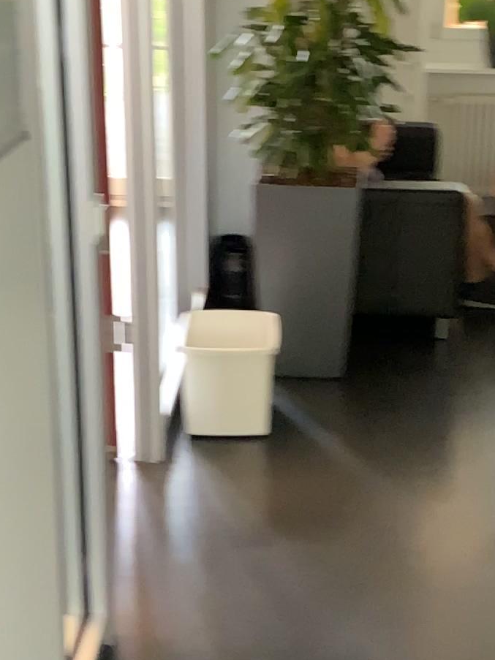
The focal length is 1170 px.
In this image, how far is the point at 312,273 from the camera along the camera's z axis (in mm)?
4258

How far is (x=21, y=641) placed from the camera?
1.95m

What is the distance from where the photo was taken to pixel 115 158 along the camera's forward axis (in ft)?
10.7

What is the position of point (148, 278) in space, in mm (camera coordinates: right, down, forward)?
(-299, -155, 3574)

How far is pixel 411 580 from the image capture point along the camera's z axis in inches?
119

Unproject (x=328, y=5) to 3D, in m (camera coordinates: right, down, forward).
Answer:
(0.28, -1.13, 4.01)

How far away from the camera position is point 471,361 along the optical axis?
4.53 m

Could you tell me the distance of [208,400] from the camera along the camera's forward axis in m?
3.83

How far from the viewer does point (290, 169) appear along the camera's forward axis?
4.14 m

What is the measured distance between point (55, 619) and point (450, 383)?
2.46m

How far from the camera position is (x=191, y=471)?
3664mm

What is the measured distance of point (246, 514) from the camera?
339cm

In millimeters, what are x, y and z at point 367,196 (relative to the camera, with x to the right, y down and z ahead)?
(472, -524, 4566)

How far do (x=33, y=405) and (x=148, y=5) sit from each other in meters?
1.71
